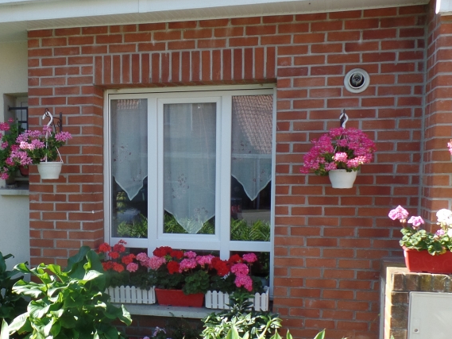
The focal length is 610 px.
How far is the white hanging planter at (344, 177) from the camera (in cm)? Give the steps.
Edge pixels: (328, 172), (358, 172)
Real span ≈ 19.7 cm
Span in pixels = 358 - 328 = 30 px
Distance from the camera = focal length · real span / span in pixels = 610 · 19.7 / 30 = 400.6 cm
